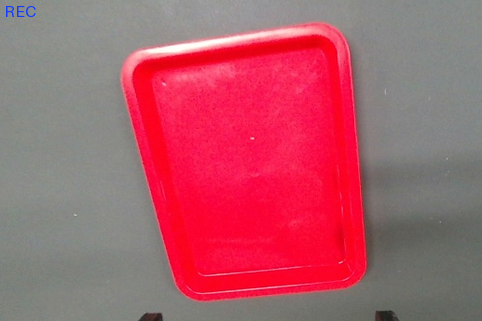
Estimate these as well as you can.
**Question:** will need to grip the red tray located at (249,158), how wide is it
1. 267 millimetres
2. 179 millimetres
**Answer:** 1. 267 millimetres

